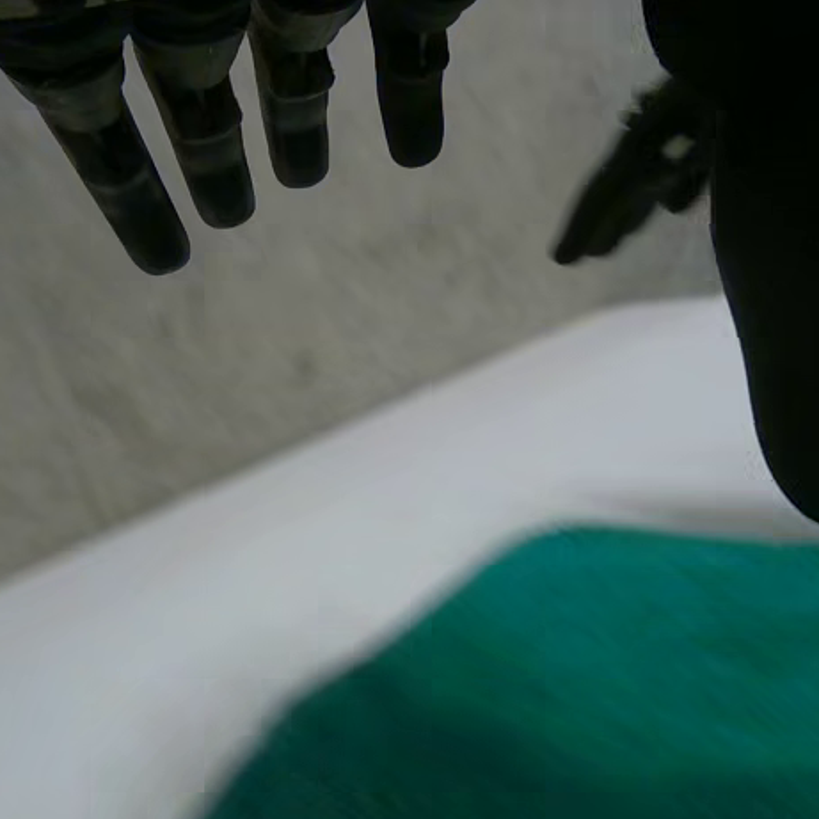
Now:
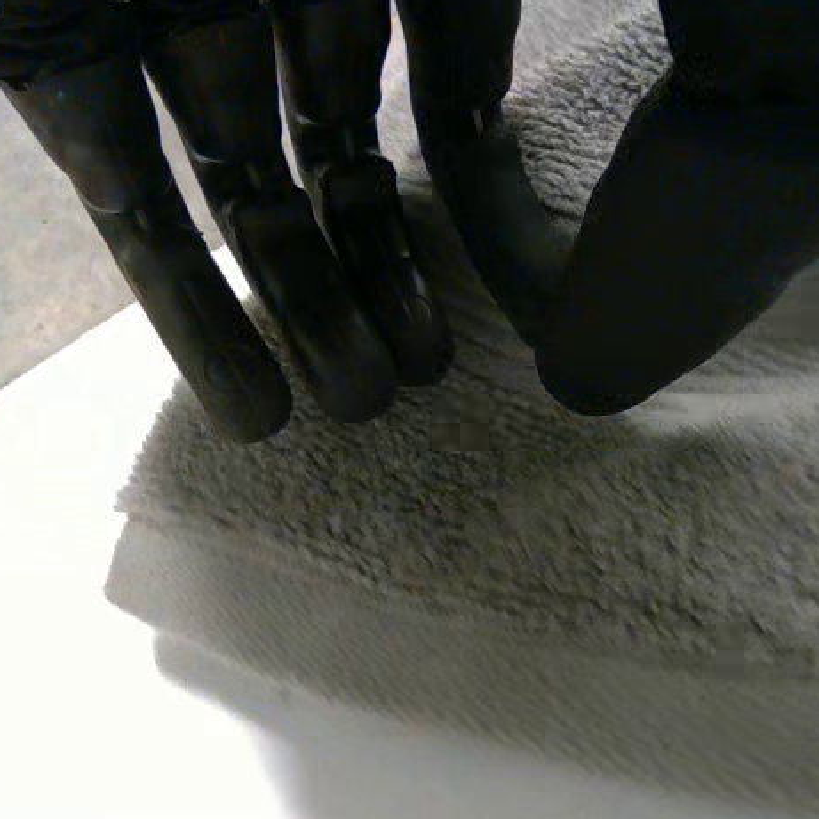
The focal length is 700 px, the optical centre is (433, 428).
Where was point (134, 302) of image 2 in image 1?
[41, 567]
